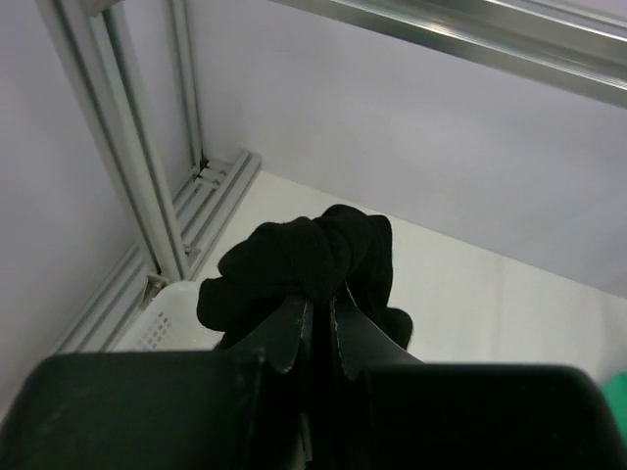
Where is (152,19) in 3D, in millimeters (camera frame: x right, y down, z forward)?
(-228, -297, 519)

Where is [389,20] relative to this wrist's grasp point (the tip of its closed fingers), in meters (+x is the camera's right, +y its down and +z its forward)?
(0.037, -0.136, 0.056)

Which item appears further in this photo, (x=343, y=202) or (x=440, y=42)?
(x=343, y=202)

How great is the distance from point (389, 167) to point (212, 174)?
34.8 cm

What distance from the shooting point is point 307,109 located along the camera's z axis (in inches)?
24.95

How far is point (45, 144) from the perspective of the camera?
0.42 m

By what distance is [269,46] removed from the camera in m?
0.57

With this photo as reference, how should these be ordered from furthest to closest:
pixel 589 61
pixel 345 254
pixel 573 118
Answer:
pixel 573 118 → pixel 589 61 → pixel 345 254

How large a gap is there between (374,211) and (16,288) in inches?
22.89

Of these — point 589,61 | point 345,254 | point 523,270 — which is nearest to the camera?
point 345,254

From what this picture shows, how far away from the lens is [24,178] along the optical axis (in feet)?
1.33

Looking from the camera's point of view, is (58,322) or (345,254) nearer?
(345,254)

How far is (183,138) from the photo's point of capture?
2.390 feet

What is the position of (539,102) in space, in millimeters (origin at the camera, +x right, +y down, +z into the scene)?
(296, -179, 508)

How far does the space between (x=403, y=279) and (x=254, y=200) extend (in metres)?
0.32

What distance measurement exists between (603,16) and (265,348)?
231 mm

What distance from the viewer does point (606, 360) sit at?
2.126 feet

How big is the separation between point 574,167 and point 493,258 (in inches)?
9.23

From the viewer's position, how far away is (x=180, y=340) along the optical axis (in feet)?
1.77

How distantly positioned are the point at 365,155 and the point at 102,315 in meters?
0.49

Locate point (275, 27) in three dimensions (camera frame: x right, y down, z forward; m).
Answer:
(-0.061, -0.298, 0.544)

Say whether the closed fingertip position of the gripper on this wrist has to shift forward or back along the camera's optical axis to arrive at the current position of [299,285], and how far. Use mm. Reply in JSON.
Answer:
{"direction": "back", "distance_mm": 24}

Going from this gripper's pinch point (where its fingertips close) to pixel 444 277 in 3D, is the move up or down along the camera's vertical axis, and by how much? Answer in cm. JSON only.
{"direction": "down", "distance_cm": 5.8}

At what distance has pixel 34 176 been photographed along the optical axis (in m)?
0.42

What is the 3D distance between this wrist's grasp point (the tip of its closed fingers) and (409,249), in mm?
603

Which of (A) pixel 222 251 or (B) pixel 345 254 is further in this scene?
(A) pixel 222 251

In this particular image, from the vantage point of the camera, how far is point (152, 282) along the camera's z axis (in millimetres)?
535
